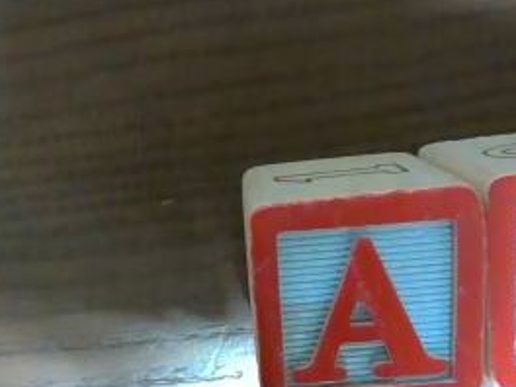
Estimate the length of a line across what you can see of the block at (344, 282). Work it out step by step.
Physical size: about 3.0 cm
Edges: (250, 290), (484, 272)
Size in the image = sqrt((484 - 250)^2 + (290 - 272)^2) = 235 px
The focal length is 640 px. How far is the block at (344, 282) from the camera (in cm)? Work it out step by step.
Depth = focal length * physical size / size in the image = 640 * 3.0 / 235 = 8.2 cm
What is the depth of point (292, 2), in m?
0.103
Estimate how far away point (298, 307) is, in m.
0.082
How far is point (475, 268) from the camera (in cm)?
8.0
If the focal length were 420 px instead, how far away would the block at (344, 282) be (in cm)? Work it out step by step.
Depth = focal length * physical size / size in the image = 420 * 3.0 / 235 = 5.4 cm
